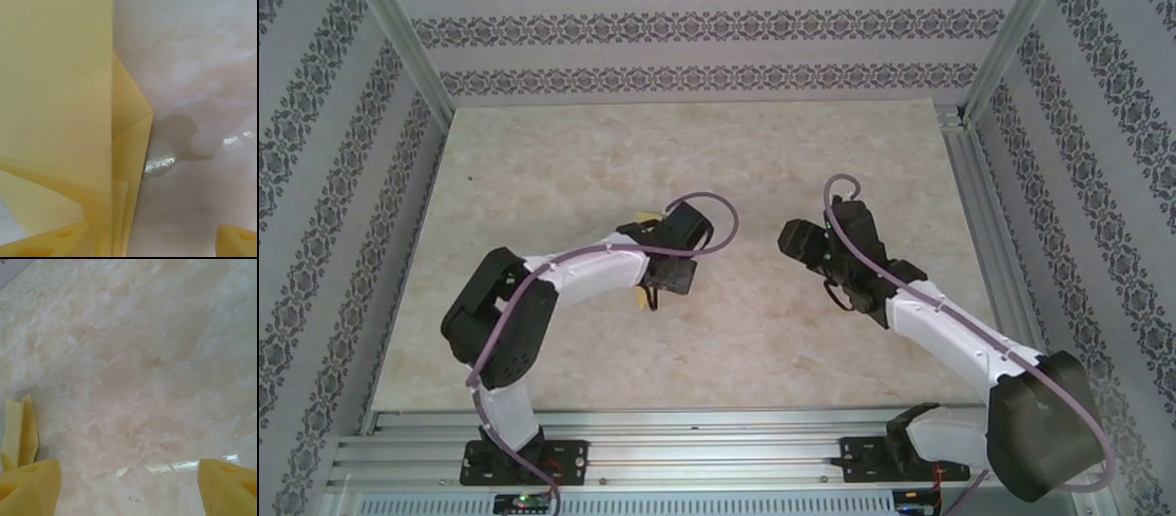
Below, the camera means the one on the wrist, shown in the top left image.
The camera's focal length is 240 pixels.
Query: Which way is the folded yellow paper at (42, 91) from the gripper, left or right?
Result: I'm going with left.
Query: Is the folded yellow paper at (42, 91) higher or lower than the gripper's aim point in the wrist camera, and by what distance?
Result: Moving 4.3 centimetres up aligns it.
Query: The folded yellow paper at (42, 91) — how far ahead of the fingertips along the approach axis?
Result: Roughly 6.0 centimetres ahead of the tips.
